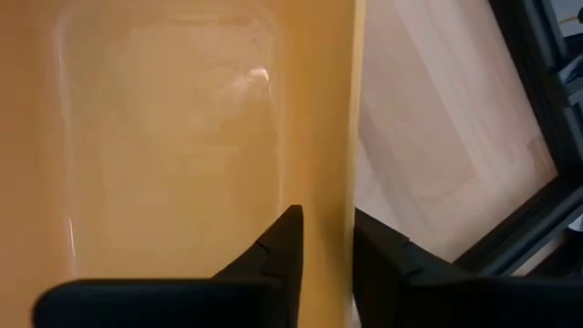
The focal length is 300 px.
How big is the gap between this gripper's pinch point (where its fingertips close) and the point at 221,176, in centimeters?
7.5

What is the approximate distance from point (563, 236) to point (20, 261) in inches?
13.57

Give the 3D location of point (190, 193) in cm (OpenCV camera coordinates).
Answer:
(-5.6, 1.5, 16.1)

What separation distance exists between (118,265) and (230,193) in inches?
2.77

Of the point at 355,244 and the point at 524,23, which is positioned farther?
the point at 524,23

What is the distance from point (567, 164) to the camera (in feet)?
0.699

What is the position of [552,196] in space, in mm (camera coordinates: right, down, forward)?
(191, 22, 216)

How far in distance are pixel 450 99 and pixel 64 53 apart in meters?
0.221

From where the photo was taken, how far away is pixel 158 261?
0.161 meters

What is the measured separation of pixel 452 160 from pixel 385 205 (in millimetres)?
57

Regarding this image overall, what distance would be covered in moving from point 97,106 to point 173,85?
39mm

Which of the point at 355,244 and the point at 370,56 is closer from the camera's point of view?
the point at 355,244

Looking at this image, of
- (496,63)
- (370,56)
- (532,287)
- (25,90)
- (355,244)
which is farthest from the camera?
(496,63)

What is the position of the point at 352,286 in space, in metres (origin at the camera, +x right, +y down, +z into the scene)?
(0.017, 0.036, 0.087)

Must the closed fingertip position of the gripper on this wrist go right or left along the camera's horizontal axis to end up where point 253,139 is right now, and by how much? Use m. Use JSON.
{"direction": "left", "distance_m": 0.033}

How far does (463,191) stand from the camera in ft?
0.673

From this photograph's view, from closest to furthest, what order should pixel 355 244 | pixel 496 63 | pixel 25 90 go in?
1. pixel 355 244
2. pixel 25 90
3. pixel 496 63

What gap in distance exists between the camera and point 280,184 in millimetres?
169

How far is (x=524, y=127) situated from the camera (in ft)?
0.691

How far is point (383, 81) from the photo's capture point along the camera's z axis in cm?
18.1

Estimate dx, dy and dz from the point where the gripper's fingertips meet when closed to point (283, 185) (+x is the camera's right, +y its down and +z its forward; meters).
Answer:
(-0.016, -0.008, 0.059)

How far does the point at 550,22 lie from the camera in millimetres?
184

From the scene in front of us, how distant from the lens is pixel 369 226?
0.286 feet

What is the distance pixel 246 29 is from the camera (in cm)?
15.7

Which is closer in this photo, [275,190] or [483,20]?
[275,190]

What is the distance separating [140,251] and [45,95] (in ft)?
0.295

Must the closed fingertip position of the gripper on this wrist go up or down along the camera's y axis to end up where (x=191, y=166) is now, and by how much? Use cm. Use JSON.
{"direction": "up", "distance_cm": 1.9}
